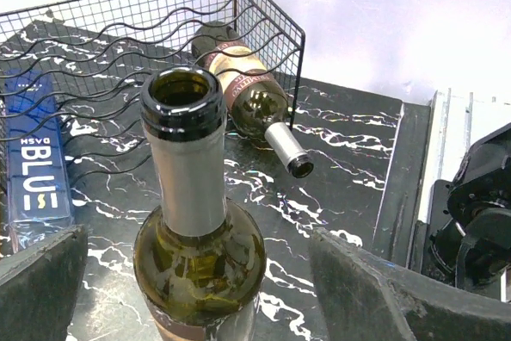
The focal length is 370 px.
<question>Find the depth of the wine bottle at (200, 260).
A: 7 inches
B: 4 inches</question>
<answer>A</answer>
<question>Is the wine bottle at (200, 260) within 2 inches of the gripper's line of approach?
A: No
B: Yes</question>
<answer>B</answer>
